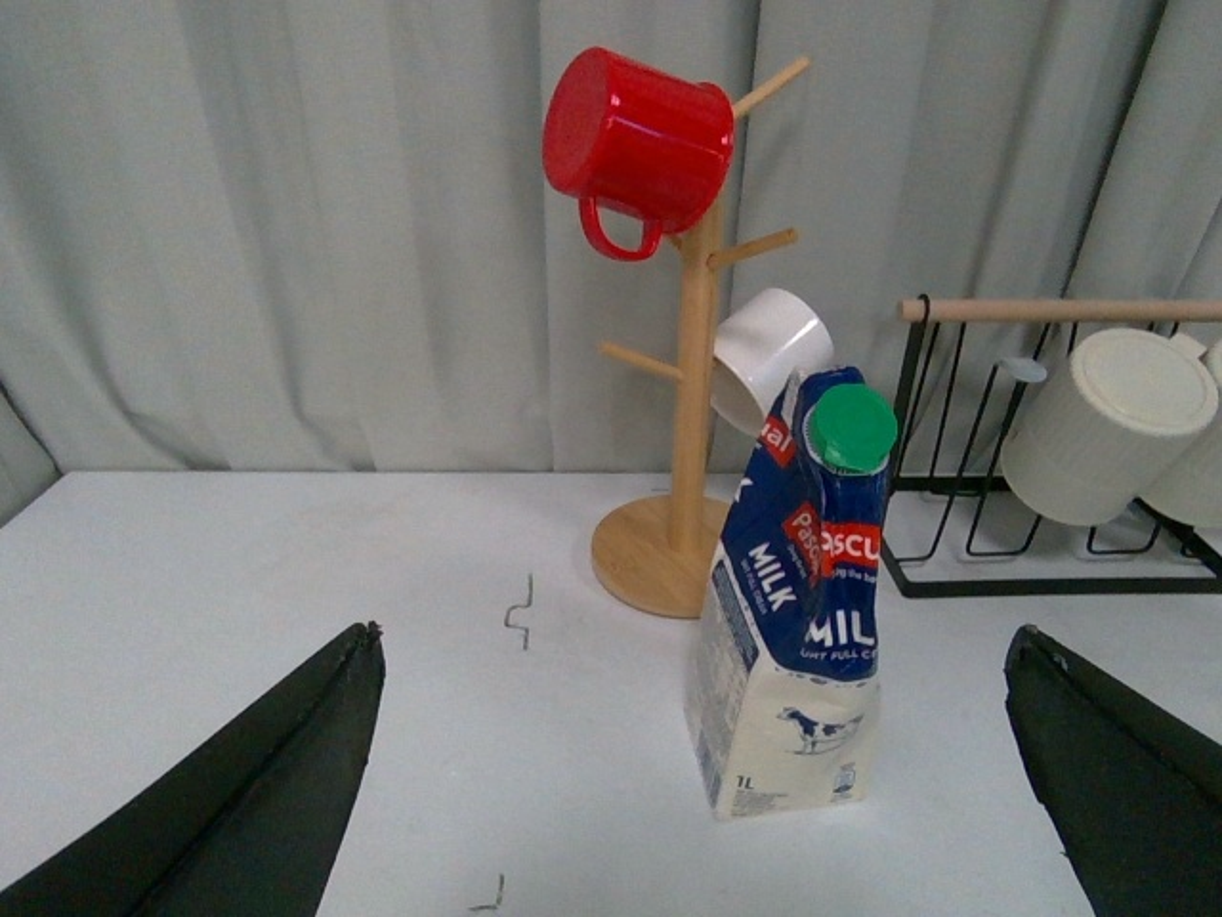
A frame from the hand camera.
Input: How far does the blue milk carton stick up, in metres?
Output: 0.206
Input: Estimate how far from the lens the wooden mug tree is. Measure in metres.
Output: 0.503
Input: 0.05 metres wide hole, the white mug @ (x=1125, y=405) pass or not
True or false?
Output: false
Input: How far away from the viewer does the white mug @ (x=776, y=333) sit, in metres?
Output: 0.445
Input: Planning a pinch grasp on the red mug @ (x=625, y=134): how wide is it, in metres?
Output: 0.089
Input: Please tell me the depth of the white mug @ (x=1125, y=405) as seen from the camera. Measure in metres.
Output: 0.396
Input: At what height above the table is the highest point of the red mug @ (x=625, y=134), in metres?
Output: 0.302
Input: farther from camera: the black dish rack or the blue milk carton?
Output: black dish rack
